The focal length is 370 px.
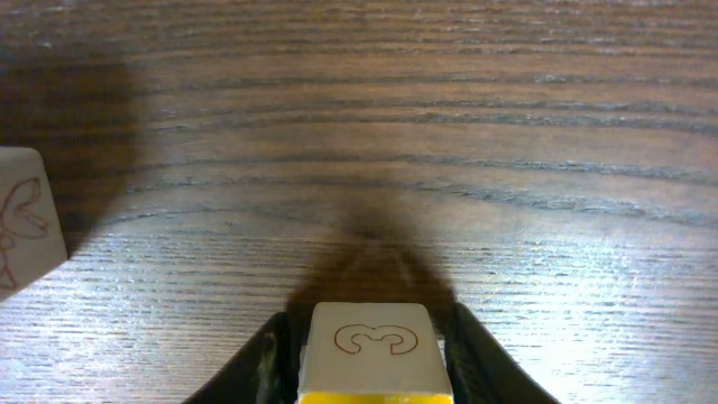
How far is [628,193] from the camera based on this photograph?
0.088 m

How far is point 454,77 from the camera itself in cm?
8.0

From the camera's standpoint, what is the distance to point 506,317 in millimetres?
99

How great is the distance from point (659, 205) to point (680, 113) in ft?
0.073

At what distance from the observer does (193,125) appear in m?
0.083

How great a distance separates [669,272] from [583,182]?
37 millimetres

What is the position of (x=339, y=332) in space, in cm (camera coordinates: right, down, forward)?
(-0.5, 3.0, 8.4)

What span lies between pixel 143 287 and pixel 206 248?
0.85 inches

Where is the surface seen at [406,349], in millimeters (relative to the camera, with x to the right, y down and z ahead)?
(10, 32, 79)

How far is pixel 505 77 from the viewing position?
8.0 cm

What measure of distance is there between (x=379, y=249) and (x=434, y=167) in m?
0.025

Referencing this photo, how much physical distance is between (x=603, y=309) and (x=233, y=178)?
103 mm

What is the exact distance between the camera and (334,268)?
9.4cm

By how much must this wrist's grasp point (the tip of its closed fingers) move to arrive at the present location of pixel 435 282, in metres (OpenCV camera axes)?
(0.021, -0.013, 0.000)

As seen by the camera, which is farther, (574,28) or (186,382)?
(186,382)

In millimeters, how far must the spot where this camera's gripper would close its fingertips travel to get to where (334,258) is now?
20

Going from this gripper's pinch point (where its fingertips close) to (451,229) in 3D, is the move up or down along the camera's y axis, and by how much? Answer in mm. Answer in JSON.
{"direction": "up", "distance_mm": 27}

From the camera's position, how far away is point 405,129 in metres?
0.083

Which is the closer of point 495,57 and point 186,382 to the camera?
point 495,57

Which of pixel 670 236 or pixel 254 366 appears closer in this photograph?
pixel 254 366

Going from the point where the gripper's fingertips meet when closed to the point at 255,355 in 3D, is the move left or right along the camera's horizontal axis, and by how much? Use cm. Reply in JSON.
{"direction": "left", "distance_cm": 2.0}

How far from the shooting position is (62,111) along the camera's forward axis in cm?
8.2

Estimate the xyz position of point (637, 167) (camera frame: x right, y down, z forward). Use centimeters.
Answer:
(6.6, -0.8, 8.6)

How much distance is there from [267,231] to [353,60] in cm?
4.5

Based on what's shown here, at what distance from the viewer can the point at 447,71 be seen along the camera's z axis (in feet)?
0.261
